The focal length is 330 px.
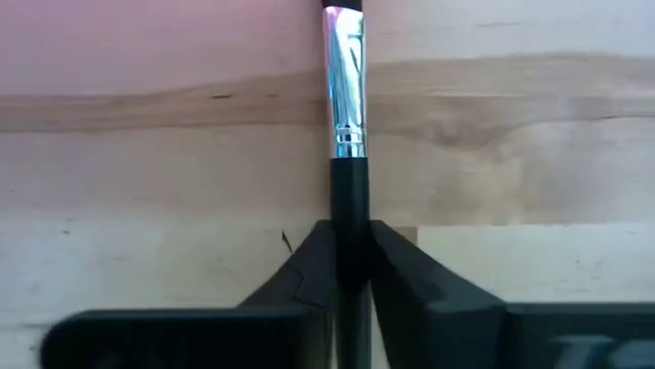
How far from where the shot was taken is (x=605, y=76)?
0.373 ft

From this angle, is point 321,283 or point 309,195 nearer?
point 321,283

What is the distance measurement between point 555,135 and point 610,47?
0.04 meters

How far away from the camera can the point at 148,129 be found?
0.365ft

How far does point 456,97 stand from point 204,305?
0.11 meters

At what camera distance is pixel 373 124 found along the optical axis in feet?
0.37

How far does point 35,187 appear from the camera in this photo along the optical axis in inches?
4.37

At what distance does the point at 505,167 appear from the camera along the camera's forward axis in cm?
11.4

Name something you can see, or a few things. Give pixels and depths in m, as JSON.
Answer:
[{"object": "slim dark-handled brush", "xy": [347, 114], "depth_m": 0.103}]

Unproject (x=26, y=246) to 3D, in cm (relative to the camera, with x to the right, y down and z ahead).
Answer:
(-10.1, 2.2, 11.1)

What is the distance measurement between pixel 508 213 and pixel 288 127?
8.1 centimetres

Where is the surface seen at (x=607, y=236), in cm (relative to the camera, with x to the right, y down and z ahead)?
(9.8, 1.9, 11.5)

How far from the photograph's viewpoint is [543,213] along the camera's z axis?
0.375 ft

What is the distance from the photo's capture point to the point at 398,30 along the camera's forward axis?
0.368 feet

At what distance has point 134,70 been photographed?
11.1cm

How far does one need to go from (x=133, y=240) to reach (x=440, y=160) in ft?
0.35

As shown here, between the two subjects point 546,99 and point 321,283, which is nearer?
point 321,283
